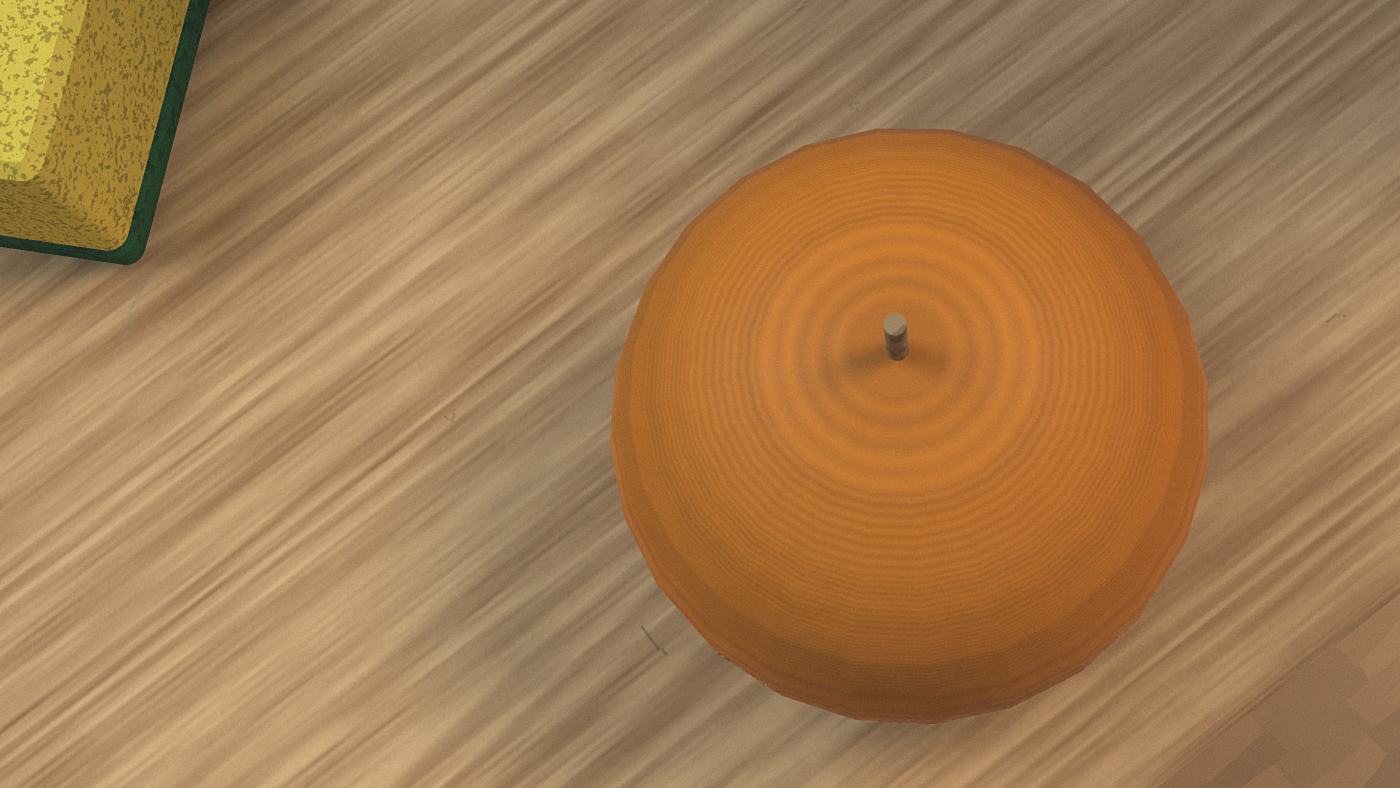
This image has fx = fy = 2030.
point (1019, 359) observed depth ... 0.228 m
closer to camera (point (718, 239) vs point (1396, 675)) ... point (718, 239)
depth of point (339, 136) ... 0.321 m
